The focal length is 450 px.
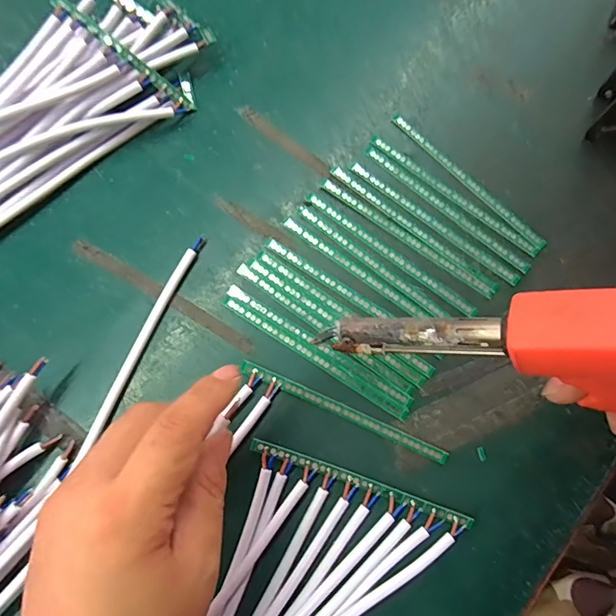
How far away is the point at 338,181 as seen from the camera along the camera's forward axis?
1.001 ft

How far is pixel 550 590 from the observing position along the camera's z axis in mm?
257

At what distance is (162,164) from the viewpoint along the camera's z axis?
0.311 meters

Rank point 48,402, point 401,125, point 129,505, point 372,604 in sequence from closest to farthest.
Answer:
point 129,505 → point 372,604 → point 48,402 → point 401,125

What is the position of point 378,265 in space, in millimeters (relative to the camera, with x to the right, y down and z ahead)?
(47, -28, 293)

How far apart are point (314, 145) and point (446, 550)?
26.9 cm

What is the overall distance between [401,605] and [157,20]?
0.402 meters

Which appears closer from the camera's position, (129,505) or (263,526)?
(129,505)

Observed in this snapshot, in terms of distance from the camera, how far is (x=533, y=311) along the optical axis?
168mm

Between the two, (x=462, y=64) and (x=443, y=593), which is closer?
(x=443, y=593)

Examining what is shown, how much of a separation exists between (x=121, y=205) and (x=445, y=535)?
293 millimetres

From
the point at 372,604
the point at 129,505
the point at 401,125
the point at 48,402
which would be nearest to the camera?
the point at 129,505

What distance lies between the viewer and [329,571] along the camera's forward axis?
0.830 ft

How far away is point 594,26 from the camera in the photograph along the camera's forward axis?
333 mm

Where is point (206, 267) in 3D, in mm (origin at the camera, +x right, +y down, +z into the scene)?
(-67, -27, 295)

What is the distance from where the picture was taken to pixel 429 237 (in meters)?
0.296

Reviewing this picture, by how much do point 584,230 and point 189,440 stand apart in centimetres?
28.5

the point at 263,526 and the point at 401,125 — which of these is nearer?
the point at 263,526

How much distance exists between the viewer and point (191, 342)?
11.18 inches

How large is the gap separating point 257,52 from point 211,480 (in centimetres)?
29.9

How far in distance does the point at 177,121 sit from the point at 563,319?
27.8cm

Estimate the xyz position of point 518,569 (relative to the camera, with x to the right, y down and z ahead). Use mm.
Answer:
(121, 150, 256)

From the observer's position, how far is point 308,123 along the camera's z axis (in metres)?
0.319
